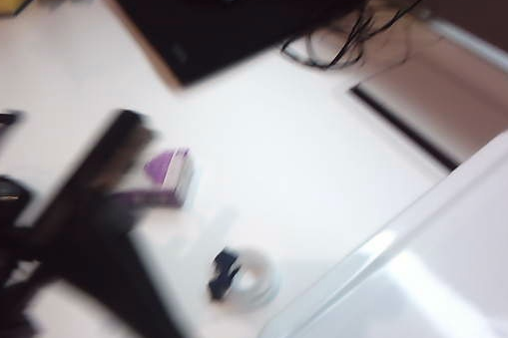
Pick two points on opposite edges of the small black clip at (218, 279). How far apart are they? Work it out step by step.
True size ≈ 4.0 cm
Edge pixels: (210, 296), (232, 252)
Size in pixels = √((232 - 210)² + (296 - 252)²) = 49 px
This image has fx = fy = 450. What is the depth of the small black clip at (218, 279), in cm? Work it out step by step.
Distance from the camera = focal length × true size / size in pixels = 450 × 4.0 / 49 = 36.7 cm
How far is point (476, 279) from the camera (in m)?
0.17
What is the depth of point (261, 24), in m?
0.59
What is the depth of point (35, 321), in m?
0.39
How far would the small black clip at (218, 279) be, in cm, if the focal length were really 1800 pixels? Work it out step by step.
Distance from the camera = focal length × true size / size in pixels = 1800 × 4.0 / 49 = 146.9 cm
